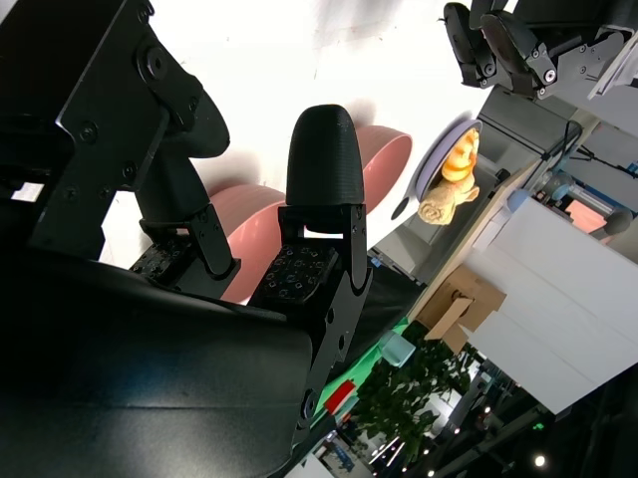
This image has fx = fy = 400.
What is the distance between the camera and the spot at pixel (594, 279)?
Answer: Roughly 1.97m from the viewpoint.
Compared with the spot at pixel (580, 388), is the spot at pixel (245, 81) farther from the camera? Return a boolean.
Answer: false
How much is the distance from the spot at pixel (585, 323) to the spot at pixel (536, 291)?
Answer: That's roughly 0.28m.
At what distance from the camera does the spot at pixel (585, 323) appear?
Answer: I'd estimate 2.07m.
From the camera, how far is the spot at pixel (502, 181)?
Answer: 1.67m from the camera.
